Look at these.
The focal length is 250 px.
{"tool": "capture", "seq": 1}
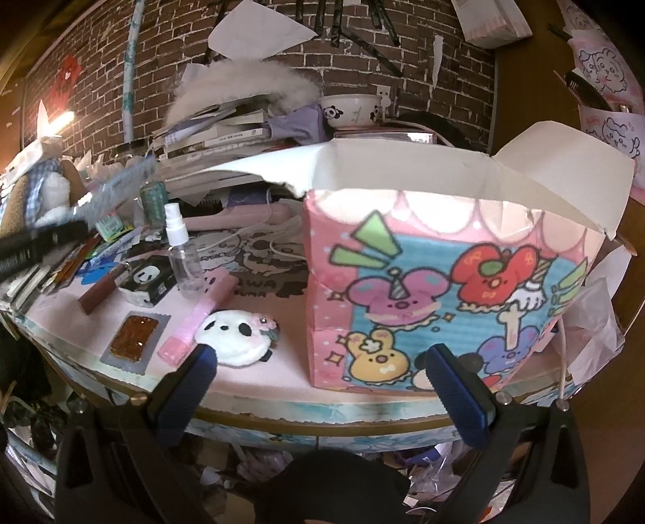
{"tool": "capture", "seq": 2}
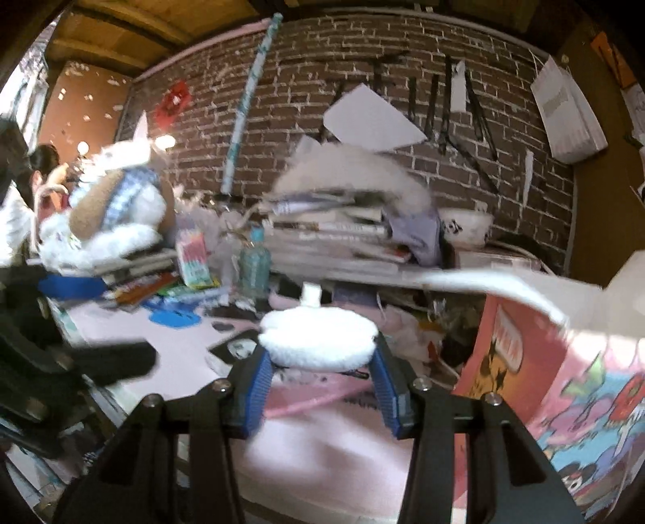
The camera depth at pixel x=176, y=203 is 65 cm.
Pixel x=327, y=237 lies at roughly 43 cm from the camera.
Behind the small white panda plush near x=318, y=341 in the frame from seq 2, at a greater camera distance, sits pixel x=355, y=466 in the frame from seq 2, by 3 cm.
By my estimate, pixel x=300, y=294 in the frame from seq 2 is 36 cm from the camera.
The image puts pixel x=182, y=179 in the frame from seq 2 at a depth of 90 cm.
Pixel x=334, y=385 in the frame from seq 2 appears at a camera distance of 21 cm.
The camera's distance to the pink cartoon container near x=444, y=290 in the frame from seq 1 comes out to 9 cm.
